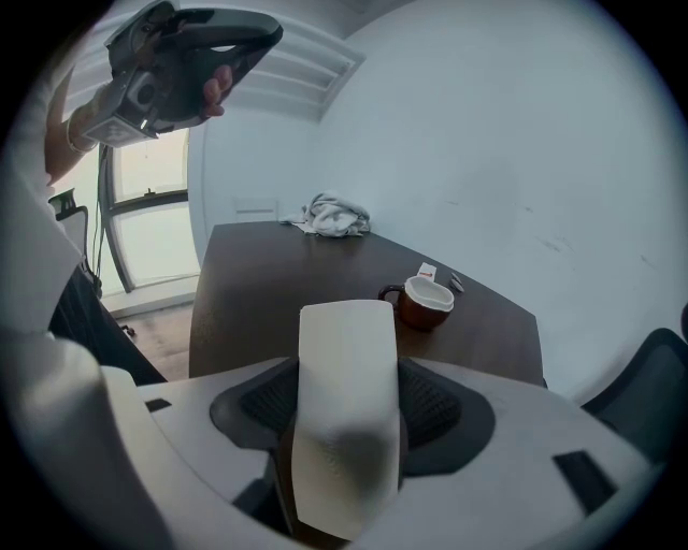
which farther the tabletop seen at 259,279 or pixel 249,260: pixel 249,260
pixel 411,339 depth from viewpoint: 27 centimetres
